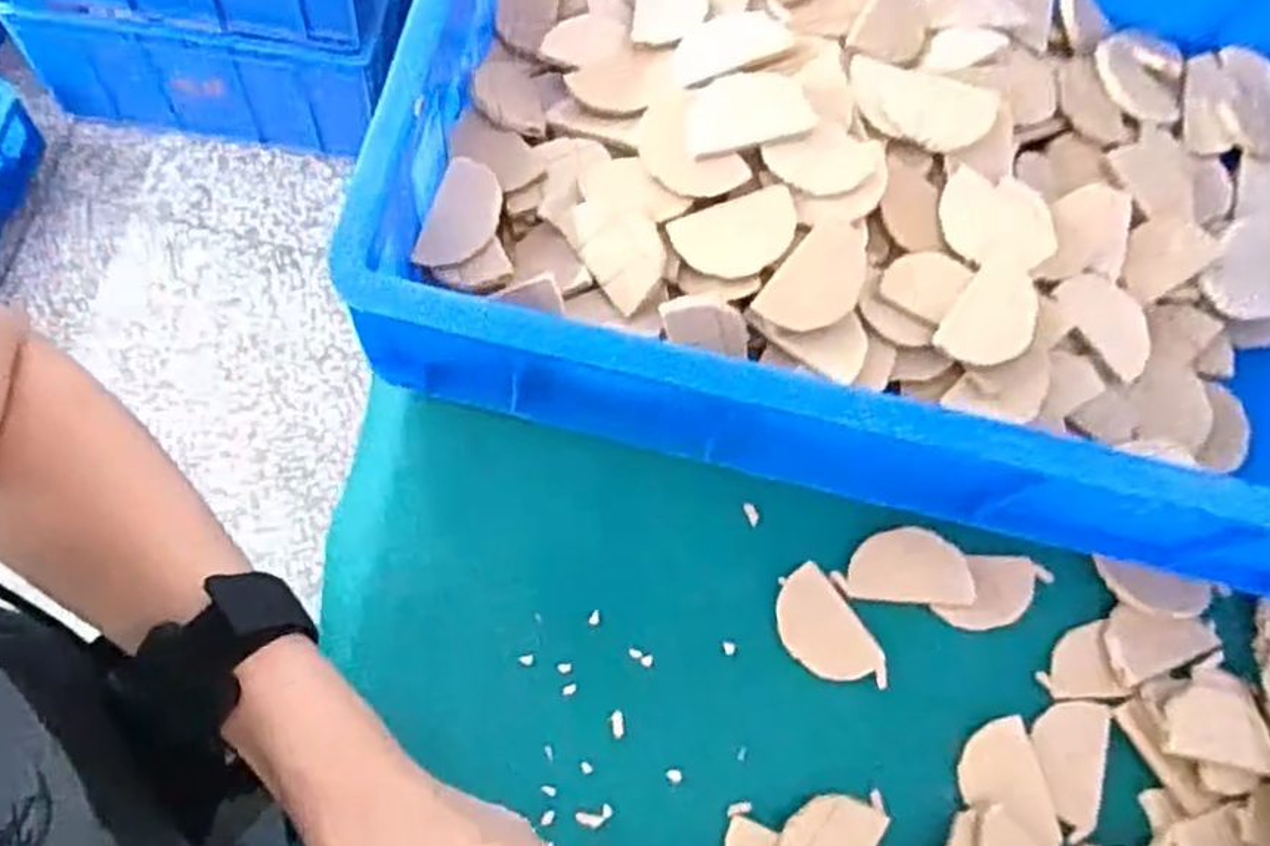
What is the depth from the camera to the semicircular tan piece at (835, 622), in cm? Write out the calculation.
Edges: (801, 565), (881, 686)
Actual span across the view ~ 8.4 cm
Span in the image = sqrt((881 - 801)**2 + (686 - 565)**2) = 145 px
Focal length ~ 950 px
Distance = focal length * actual span / span in the image = 950 * 8.4 / 145 = 55.0 cm
